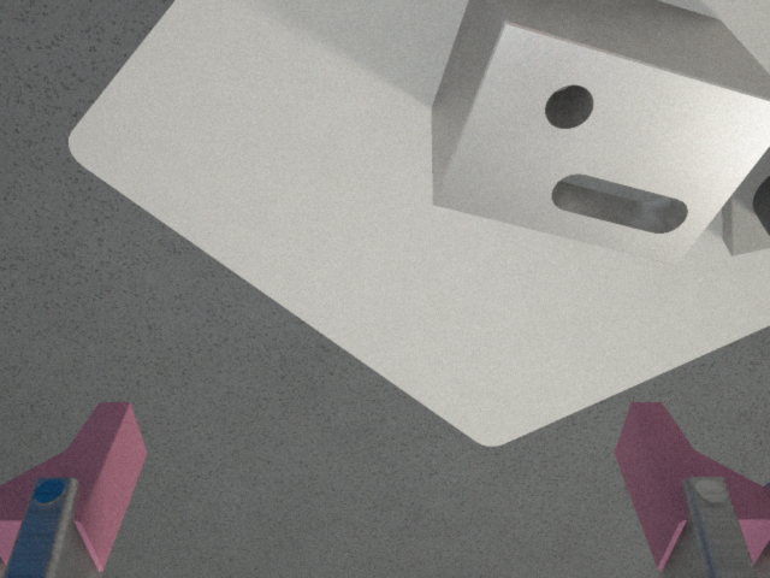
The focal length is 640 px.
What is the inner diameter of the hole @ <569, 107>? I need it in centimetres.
1.2
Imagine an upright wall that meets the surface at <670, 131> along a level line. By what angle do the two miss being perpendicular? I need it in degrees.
0
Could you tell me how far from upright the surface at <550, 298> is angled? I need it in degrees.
90
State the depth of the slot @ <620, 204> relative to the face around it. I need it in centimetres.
1.6
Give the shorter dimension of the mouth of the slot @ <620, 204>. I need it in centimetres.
1.3
